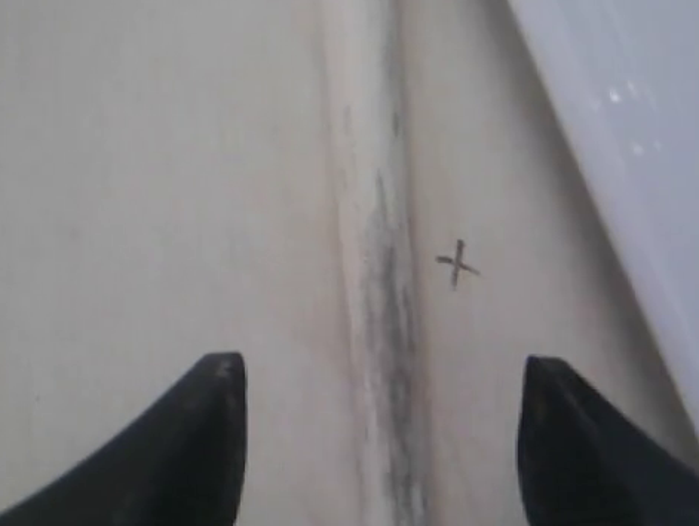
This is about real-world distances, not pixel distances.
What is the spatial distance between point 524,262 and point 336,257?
1.51 inches

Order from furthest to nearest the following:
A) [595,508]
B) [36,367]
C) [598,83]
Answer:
[36,367] > [598,83] > [595,508]

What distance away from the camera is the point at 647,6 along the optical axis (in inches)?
5.24

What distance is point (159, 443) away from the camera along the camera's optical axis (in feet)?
0.291

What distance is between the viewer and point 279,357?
157 mm

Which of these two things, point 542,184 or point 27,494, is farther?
point 27,494

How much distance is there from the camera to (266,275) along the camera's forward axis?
0.508 ft

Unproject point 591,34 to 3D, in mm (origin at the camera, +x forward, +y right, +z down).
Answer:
(136, 46, -43)

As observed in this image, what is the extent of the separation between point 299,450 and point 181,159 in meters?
0.067

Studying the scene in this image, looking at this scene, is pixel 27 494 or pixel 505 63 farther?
pixel 27 494

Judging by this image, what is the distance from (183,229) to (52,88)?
0.040m

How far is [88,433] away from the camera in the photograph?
16.8cm

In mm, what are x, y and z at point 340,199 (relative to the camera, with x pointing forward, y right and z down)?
(148, -2, -13)

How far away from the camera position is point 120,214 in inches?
6.23

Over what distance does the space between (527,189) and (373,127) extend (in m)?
0.033

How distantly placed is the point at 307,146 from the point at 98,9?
0.170ft

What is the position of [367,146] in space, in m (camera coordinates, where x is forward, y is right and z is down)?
(0.144, 0.004, -0.023)

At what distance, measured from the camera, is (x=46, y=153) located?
0.521ft

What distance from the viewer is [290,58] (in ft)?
0.480

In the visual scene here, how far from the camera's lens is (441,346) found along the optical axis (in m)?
0.151

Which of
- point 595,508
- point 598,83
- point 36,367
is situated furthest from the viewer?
point 36,367

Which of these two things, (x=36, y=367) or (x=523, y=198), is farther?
(x=36, y=367)
